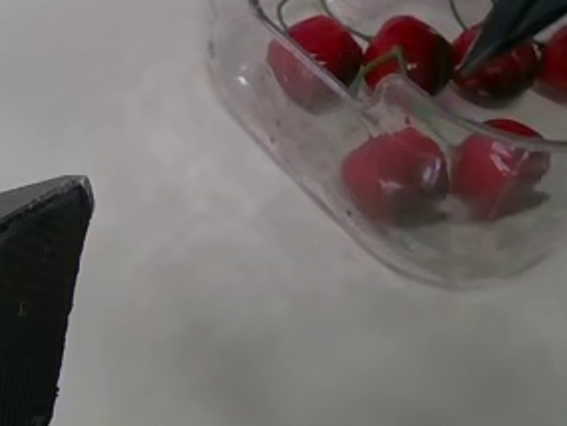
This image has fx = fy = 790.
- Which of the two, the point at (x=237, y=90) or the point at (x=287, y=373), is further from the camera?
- The point at (x=237, y=90)
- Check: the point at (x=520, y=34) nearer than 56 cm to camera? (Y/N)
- Y
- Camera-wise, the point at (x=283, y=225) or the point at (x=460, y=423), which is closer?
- The point at (x=460, y=423)
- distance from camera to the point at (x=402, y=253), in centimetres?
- 23.9 cm
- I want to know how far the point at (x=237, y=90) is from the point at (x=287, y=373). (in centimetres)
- 10.4 cm
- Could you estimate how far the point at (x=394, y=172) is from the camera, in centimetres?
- 23.6 cm
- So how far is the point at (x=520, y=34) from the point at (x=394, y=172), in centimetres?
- 6.0 cm
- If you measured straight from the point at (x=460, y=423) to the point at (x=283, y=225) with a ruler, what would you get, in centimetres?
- 7.7 cm
